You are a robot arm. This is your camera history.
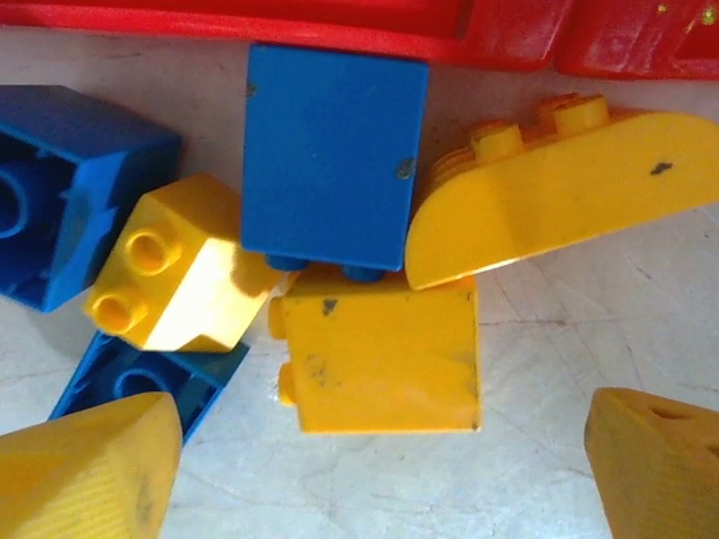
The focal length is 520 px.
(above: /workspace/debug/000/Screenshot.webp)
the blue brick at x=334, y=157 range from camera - 3.7 inches.
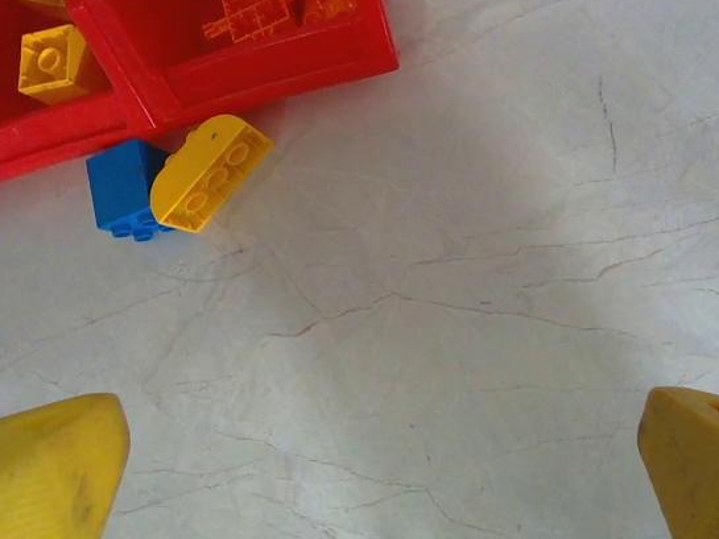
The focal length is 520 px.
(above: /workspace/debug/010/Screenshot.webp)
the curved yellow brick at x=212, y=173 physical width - 1.4 inches.
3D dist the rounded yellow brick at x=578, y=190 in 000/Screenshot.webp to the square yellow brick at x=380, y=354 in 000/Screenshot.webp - 1.9 inches.
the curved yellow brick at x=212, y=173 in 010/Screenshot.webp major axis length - 2.5 inches.
